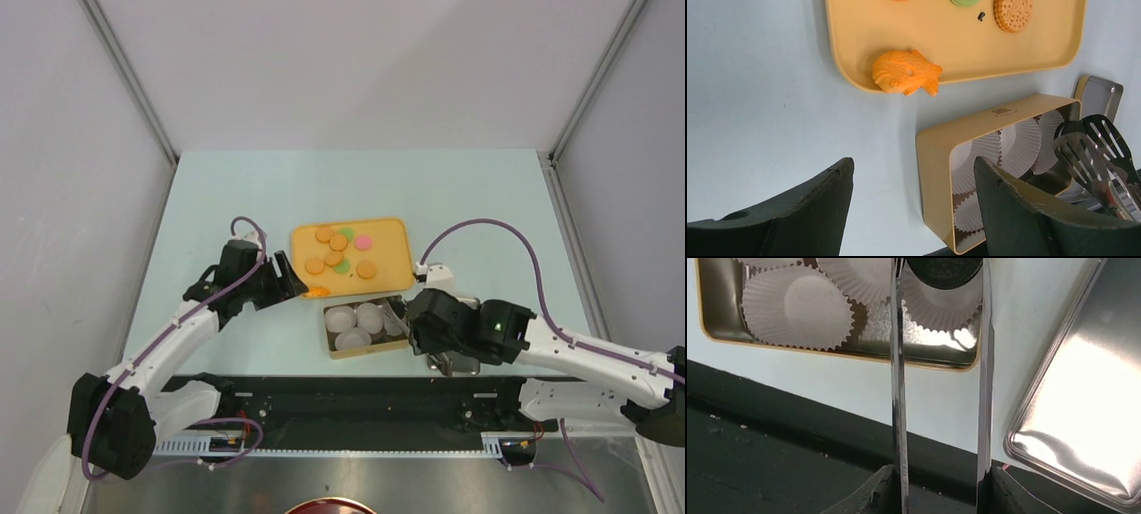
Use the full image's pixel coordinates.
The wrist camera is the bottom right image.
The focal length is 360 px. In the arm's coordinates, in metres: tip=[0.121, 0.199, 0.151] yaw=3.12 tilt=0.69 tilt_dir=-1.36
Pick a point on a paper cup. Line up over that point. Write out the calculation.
Paper cup: pixel (933, 301)
Spot straight below the gripper: (978, 416)
Error right in the picture ≈ -0.028 m
Error up in the picture ≈ 0.082 m
Picture right, in the arm's axes = (cos(yaw), sin(yaw)) = (cos(3.12), sin(3.12)) = (-1.000, 0.022)
Picture up, in the arm's axes = (-sin(yaw), cos(yaw)) = (-0.022, -1.000)
Move = error right × picture right + error up × picture up = -0.028 × (-1.000, 0.022) + 0.082 × (-0.022, -1.000) = (0.026, -0.083) m
Target = tip + move = (0.121, 0.199) + (0.026, -0.083) = (0.147, 0.116) m
Distance to move = √(0.026² + (-0.083)²) = 0.087 m
Already lined up (within 0.02 m)? 0.087 ≥ 0.02, so no
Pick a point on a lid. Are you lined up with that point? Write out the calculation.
Lid: pixel (1118, 404)
Spot straight below the gripper: (978, 416)
Error right in the picture ≈ 0.101 m
Error up in the picture ≈ 0.011 m
Picture right, in the arm's axes = (cos(yaw), sin(yaw)) = (cos(3.12), sin(3.12)) = (-1.000, 0.022)
Picture up, in the arm's axes = (-sin(yaw), cos(yaw)) = (-0.022, -1.000)
Move = error right × picture right + error up × picture up = 0.101 × (-1.000, 0.022) + 0.011 × (-0.022, -1.000) = (-0.101, -0.009) m
Target = tip + move = (0.121, 0.199) + (-0.101, -0.009) = (0.020, 0.190) m
Distance to move = √((-0.101)² + (-0.009)²) = 0.101 m
Lined up (within 0.02 m)? 0.101 ≥ 0.02, so no
